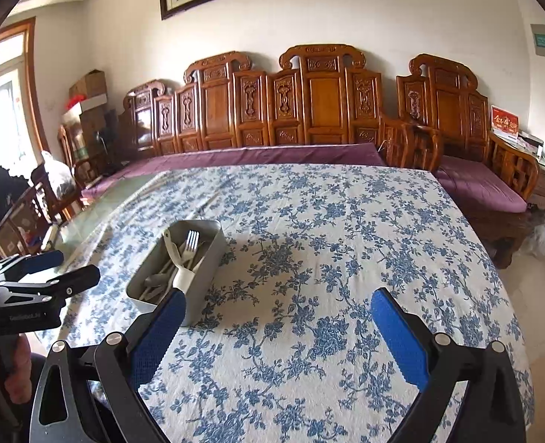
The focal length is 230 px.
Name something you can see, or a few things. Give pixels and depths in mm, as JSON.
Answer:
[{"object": "tray", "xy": [205, 270], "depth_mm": 360}]

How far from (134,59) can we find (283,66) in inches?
52.12

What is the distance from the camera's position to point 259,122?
1.354 m

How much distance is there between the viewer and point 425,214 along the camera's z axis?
0.466 metres

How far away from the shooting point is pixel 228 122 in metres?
1.404

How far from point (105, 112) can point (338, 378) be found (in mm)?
2464

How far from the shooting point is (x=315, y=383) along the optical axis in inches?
8.78

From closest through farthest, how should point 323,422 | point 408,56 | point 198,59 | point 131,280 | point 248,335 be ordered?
point 323,422
point 248,335
point 131,280
point 408,56
point 198,59

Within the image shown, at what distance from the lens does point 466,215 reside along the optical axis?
701 mm

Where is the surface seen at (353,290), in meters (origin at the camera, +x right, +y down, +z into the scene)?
(0.127, 0.108, 0.332)

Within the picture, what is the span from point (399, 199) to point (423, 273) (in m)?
0.256

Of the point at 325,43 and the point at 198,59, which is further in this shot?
the point at 198,59

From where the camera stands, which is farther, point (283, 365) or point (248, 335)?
point (248, 335)

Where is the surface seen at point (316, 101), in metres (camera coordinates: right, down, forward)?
(0.259, -0.718, 1.220)

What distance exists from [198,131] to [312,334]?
1542mm

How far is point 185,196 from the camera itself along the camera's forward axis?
0.675 m

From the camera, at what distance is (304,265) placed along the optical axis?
39.2 centimetres

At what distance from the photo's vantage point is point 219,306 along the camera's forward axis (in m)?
0.338
